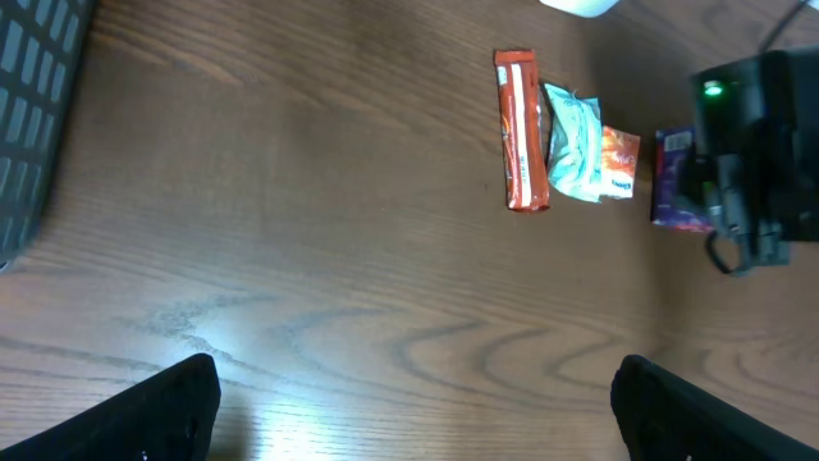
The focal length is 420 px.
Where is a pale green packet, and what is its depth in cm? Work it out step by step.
Location: (576, 149)
Edges: (572, 94), (577, 197)
Size in pixels = √((577 - 572)² + (197 - 94)²) = 103 px
Physical size ≈ 11.5 cm
Depth = focal length · physical size / size in pixels = 420 · 11.5 / 103 = 46.9 cm
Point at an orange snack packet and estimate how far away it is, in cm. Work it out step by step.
Location: (527, 183)
Edges: (516, 51), (529, 212)
Size in pixels = √((529 - 516)² + (212 - 51)²) = 162 px
Physical size ≈ 17.5 cm
Depth = focal length · physical size / size in pixels = 420 · 17.5 / 162 = 45.4 cm
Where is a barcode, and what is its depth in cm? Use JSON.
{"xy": [678, 141], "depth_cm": 49.6}
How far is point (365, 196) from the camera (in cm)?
40.8
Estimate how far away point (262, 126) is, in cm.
37.7
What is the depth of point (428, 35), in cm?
42.7
